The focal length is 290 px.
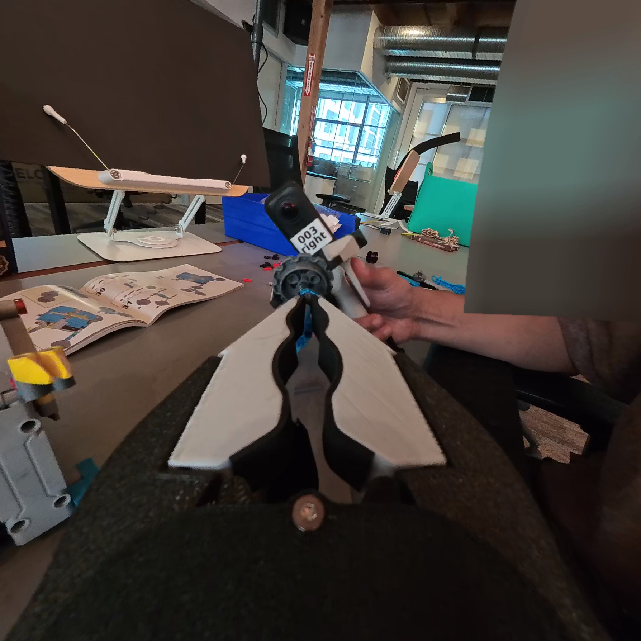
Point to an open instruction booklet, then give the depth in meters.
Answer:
(117, 298), 0.357 meters

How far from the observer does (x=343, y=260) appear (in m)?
0.194

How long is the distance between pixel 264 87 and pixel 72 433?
6283 mm

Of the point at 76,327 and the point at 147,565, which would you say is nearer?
the point at 147,565

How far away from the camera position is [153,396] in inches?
9.60

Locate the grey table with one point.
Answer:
(155, 373)

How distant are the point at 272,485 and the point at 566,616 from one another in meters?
0.182

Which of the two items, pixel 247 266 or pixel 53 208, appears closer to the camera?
pixel 247 266

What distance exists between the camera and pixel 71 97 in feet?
1.234

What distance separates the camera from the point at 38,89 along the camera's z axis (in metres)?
0.351

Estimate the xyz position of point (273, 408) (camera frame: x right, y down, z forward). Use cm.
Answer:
(-1.3, 2.3, 7.6)

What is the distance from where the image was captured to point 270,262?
0.626 meters

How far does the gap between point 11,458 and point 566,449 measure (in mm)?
1750

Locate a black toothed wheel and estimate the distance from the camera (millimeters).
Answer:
[302, 280], 184 millimeters

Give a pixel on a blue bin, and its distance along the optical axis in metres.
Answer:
[255, 223], 0.690 metres

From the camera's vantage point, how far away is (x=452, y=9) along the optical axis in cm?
404.0

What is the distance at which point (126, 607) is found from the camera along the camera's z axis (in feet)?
0.129

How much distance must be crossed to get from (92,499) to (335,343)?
7.3 centimetres

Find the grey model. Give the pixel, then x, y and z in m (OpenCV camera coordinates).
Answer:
(5, 447), at (-0.138, 0.056, 0.121)

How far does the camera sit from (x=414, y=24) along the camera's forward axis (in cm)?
454.2

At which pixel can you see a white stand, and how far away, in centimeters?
(147, 238), 56.9 centimeters

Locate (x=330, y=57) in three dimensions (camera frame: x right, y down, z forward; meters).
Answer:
(0.146, -4.175, 4.685)

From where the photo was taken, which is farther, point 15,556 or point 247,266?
point 247,266
